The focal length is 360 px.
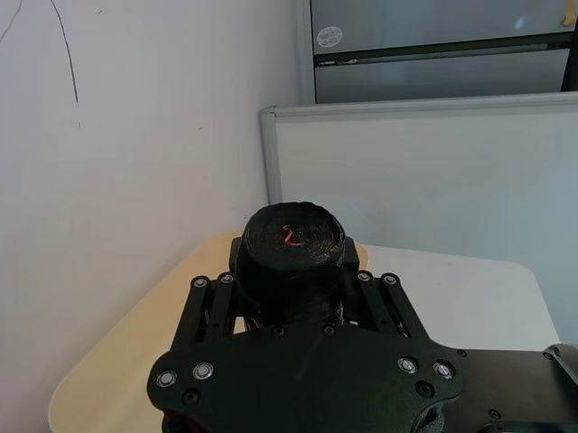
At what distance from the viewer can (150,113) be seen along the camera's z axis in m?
0.473

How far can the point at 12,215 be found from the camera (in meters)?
0.319

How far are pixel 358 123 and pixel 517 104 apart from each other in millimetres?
299

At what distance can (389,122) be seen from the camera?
737mm

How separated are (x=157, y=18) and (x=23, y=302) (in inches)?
14.79

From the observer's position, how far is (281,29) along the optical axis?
890 millimetres

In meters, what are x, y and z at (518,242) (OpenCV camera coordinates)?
(0.490, 0.067, 0.758)

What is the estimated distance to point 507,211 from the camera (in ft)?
2.433

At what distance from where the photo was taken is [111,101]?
41.0 centimetres

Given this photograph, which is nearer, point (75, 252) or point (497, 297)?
point (75, 252)

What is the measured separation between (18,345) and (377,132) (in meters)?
0.676

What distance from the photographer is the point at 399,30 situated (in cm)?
103.8

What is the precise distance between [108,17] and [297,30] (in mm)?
717

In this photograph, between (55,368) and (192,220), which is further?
(192,220)

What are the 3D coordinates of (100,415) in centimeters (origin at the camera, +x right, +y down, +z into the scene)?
(-19.2, 20.7, 35.7)

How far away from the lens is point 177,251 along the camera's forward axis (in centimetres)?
55.9

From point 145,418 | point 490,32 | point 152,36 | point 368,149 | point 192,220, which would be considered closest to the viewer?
point 145,418

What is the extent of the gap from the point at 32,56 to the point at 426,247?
30.47 inches

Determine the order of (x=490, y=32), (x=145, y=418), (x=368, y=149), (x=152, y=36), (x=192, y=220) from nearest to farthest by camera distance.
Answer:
(x=145, y=418)
(x=152, y=36)
(x=192, y=220)
(x=368, y=149)
(x=490, y=32)

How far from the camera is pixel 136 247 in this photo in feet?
1.558

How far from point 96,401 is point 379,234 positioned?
2.105ft

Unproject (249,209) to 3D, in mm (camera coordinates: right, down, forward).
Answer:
(-94, -3, 816)

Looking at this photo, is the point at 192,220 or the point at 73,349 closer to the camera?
the point at 73,349
